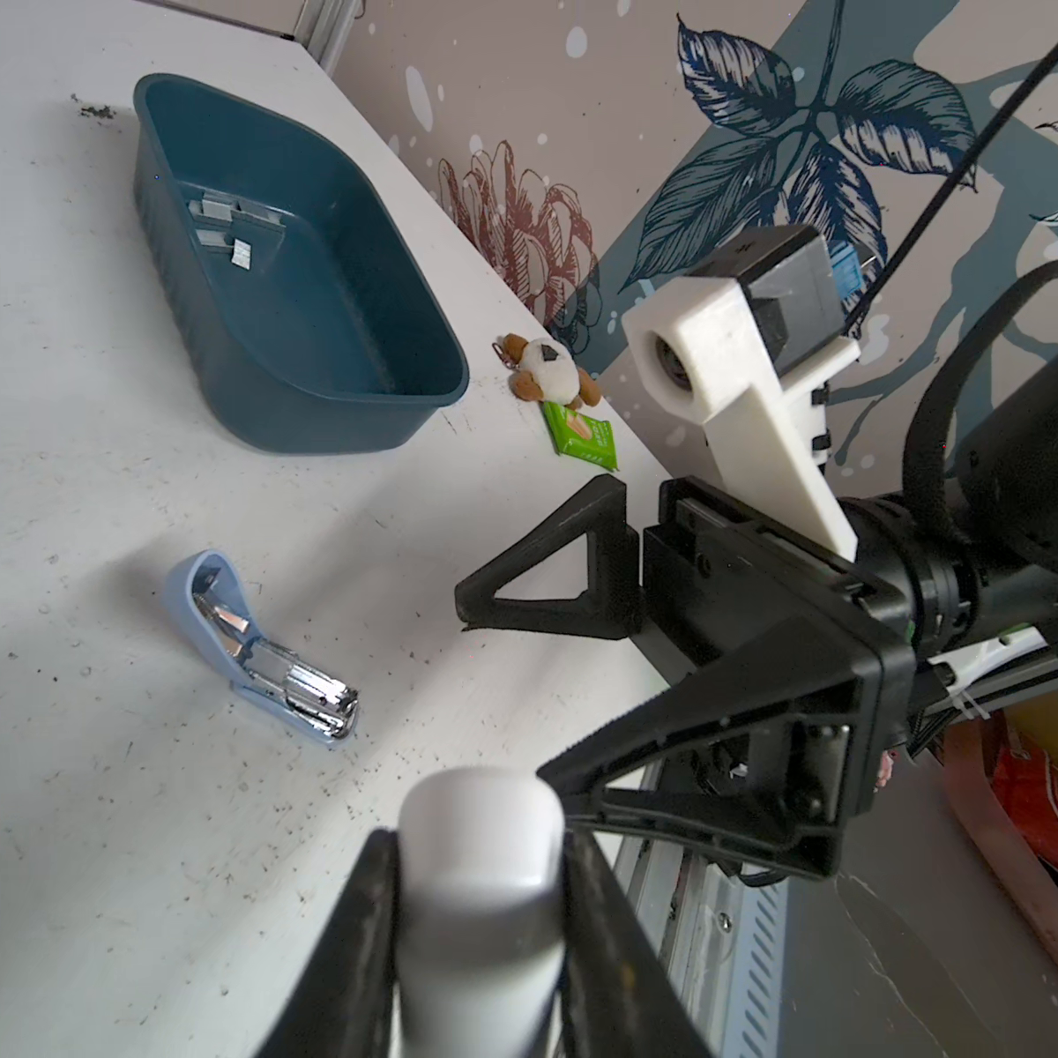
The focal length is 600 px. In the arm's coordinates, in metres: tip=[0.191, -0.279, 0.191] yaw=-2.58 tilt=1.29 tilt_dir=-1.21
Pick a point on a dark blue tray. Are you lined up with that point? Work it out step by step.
Dark blue tray: pixel (324, 350)
Where the gripper would land, going straight down: (471, 860)
Error right in the picture: about -0.012 m
Error up in the picture: about 0.341 m
Picture right, in the arm's axes = (cos(yaw), sin(yaw)) = (cos(-2.58), sin(-2.58)) = (-0.846, -0.533)
Picture up, in the arm's axes = (-sin(yaw), cos(yaw)) = (0.533, -0.846)
Move = error right * picture right + error up * picture up = -0.012 * (-0.846, -0.533) + 0.341 * (0.533, -0.846) = (0.192, -0.282) m
New position = tip + move = (0.191, -0.279) + (0.192, -0.282) = (0.383, -0.561) m
Length of the move = sqrt(0.192^2 + (-0.282)^2) = 0.341 m
Lined up (within 0.02 m)? 0.341 >= 0.02, so no
